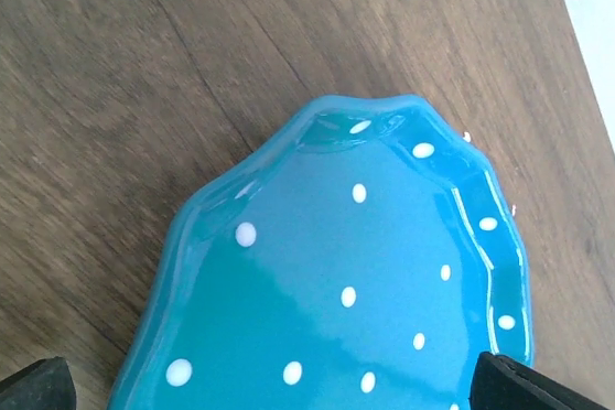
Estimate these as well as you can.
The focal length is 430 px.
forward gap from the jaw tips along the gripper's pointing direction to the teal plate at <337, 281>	0.064 meters
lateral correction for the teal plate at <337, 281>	right
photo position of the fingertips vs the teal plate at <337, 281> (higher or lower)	lower
